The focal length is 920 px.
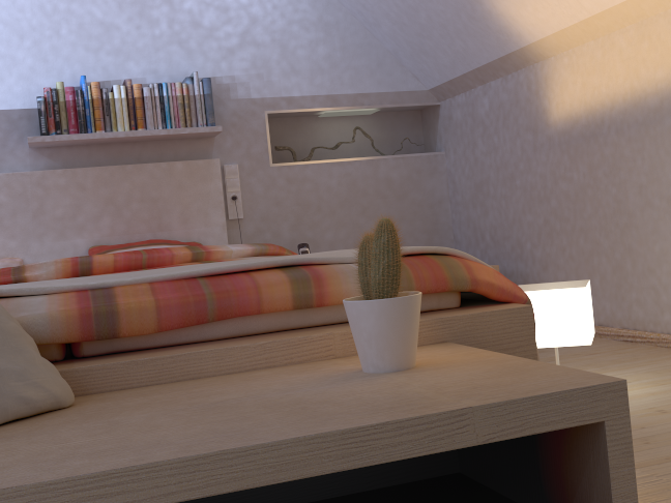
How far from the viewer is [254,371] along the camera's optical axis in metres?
1.81

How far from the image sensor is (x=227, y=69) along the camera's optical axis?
4.87 meters

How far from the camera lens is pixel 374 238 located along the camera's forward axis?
1625 mm

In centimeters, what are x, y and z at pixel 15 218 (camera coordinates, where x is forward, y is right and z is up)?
(446, -153, 16)

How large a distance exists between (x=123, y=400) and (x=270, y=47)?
3.58 metres

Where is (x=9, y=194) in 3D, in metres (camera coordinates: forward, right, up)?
(4.46, -1.55, 0.27)

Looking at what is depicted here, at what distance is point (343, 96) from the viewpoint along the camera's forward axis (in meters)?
5.05

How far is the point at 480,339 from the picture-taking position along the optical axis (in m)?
1.96

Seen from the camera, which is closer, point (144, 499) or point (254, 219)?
point (144, 499)

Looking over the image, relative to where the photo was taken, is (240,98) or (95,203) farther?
(240,98)

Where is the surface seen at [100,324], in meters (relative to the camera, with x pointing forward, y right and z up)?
(1.81, -0.45, -0.14)

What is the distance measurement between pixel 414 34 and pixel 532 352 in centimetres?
307

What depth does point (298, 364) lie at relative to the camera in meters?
1.83

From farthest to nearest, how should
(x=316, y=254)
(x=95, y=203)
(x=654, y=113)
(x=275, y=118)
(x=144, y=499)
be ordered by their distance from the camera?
(x=275, y=118), (x=95, y=203), (x=654, y=113), (x=316, y=254), (x=144, y=499)

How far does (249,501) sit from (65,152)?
3.29 metres

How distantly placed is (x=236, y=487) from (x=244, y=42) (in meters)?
4.01

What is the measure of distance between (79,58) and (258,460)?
388 cm

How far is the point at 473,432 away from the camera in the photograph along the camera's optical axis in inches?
49.1

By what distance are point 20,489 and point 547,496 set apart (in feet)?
2.73

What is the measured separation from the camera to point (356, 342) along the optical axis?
164 cm

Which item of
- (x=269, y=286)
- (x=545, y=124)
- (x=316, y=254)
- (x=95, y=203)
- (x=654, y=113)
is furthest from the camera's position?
(x=95, y=203)

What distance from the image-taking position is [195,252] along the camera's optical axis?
12.2 ft

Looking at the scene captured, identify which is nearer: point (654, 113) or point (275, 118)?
point (654, 113)
